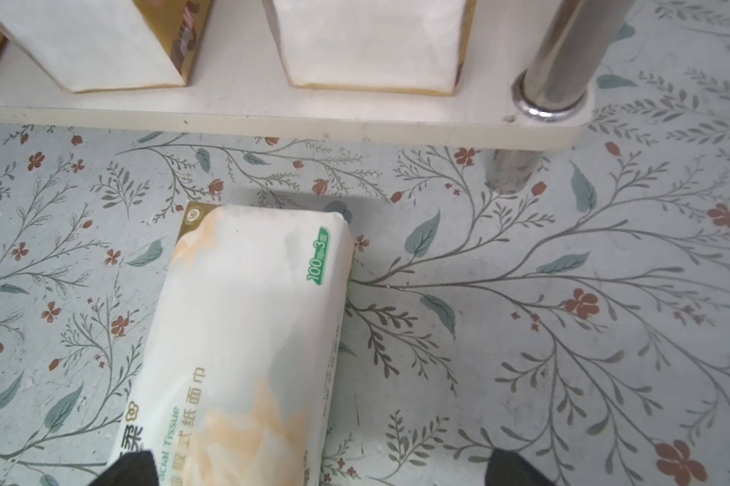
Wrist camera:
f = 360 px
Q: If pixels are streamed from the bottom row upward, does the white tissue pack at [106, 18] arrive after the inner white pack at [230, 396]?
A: yes
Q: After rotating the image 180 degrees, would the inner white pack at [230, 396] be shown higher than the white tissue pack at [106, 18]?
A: yes
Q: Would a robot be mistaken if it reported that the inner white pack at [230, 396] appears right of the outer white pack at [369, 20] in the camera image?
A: yes
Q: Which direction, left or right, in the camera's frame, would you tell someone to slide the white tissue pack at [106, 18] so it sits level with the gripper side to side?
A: right
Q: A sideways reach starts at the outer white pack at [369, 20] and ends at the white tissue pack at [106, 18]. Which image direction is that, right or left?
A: left
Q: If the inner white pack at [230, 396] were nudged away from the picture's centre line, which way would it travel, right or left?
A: left
